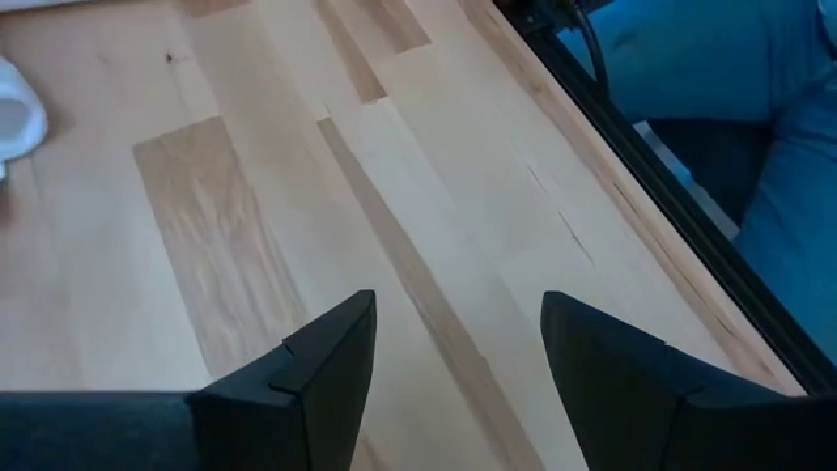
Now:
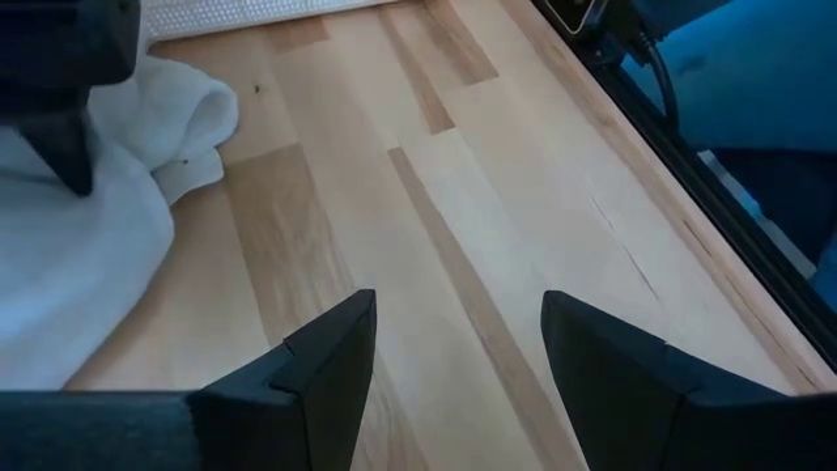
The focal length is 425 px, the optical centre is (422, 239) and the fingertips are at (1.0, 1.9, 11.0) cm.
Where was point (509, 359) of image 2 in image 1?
[452, 337]
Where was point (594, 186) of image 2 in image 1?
[528, 153]
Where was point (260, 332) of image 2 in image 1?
[184, 317]
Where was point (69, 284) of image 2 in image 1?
out of view
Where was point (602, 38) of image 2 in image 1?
[533, 4]
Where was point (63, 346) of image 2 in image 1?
out of view
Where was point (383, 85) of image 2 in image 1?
[310, 52]
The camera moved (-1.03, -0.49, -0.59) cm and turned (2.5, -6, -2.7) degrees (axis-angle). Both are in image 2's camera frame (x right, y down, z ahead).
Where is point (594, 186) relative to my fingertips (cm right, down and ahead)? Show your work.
Same point in image 1: (528, 153)
Lens distortion: small
Corrected for the turn = (528, 153) rotated by (-2.5, 6, 2.7) degrees = (579, 176)
Shift in x = 579 - 594 = -15 px
Pixels from centre = 579 - 422 = 157 px
Depth = (focal length * move right - pixels from centre * move ahead) / shift = (425 * (-1.03) - 157 * (-0.59)) / (-15) = (-437.75 - (-92.63)) / (-15) = -345.12 / (-15) = 23.0 cm
Right of the camera = (x - centre x) * depth / focal length = (594 - 422) * 23.0 / 425 = 9.3 cm
Down from the camera = (y - centre y) * depth / focal length = (186 - 239) * 23.0 / 425 = -2.9 cm
Offset = (right, down, depth) - fingertips = (9.3, -2.9, 23.0) - (1.0, 1.9, 11.0) = (8.3, -4.8, 12.0) cm
Between the fingers? no
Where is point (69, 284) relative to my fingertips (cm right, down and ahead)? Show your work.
Same point in image 1: out of view, so can't triangulate
Depth ≈ 17.8 cm
Right of the camera ≈ -15.0 cm
Down from the camera ≈ 1.9 cm
Offset = (right, down, depth) - fingertips = (-15.0, 1.9, 17.8) - (1.0, 1.9, 11.0) = (-16.0, 0.0, 6.8) cm
Between the fingers? no
